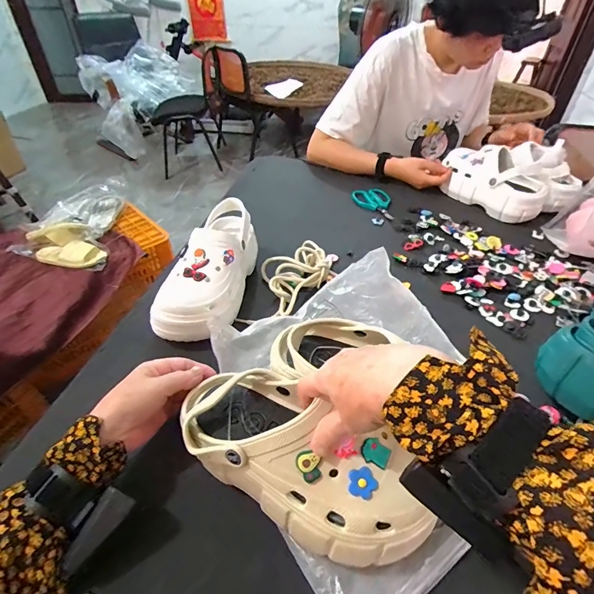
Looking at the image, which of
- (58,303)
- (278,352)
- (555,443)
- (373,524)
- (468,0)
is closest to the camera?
(555,443)

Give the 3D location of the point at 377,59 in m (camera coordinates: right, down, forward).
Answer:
(0.196, -0.576, 0.884)

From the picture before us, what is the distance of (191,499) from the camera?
14.99 inches

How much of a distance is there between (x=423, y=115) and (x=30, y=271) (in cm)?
142.6

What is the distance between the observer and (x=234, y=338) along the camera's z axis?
0.501 m

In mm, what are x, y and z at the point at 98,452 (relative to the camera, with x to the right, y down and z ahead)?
(-180, 142, 331)

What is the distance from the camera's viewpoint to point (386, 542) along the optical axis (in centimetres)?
29.8

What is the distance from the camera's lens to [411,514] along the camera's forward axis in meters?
0.300

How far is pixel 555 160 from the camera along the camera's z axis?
798 millimetres

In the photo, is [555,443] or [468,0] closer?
[555,443]

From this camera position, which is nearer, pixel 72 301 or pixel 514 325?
pixel 514 325

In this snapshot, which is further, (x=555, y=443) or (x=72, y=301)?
(x=72, y=301)

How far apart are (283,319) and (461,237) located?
1.422ft

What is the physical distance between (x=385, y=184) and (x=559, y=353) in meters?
0.609

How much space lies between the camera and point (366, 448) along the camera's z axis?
0.319m

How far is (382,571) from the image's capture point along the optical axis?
32.4 cm

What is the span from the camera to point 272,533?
1.327ft

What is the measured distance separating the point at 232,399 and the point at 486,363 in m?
0.262

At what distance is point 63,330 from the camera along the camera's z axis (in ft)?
4.129

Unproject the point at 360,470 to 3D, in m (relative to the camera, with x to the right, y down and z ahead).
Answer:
(0.054, 0.147, 0.309)

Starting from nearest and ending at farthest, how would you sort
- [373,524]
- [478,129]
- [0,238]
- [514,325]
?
[373,524] → [514,325] → [478,129] → [0,238]

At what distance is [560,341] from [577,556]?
0.351 meters

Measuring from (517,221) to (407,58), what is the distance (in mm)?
481
